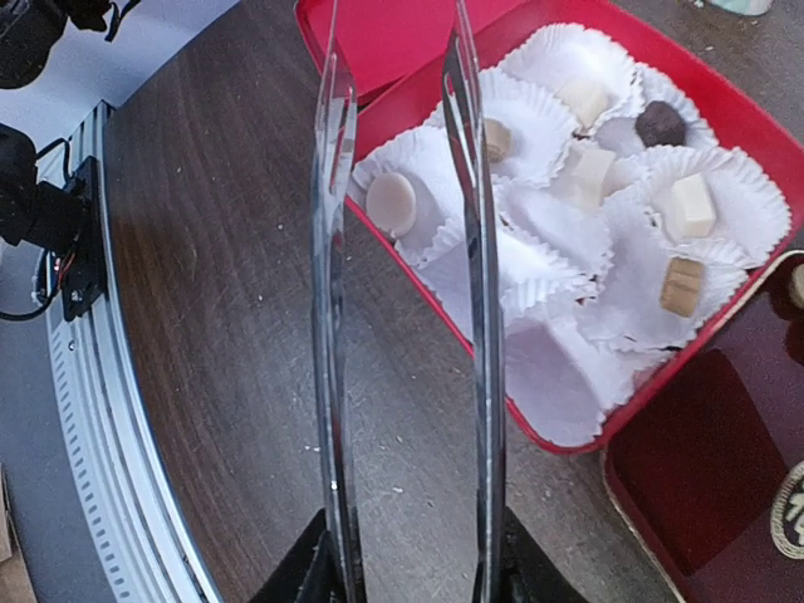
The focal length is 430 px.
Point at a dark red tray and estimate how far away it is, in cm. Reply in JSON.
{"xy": [741, 124], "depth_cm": 15.6}
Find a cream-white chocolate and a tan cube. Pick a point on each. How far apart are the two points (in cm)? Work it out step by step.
Cream-white chocolate: pixel (392, 195), depth ≈ 22.9 cm
Tan cube: pixel (685, 273), depth ≈ 16.9 cm
Offset in the image plane ≈ 14.4 cm
Depth offset = 22.9 − 16.9 = 6.0 cm
Straight-line distance = √(offset in the image plane² + depth offset²) = √(14.4² + 6.0²) = 15.6 cm
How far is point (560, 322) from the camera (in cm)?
18.4
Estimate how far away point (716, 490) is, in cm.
15.5
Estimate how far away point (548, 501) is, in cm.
18.2
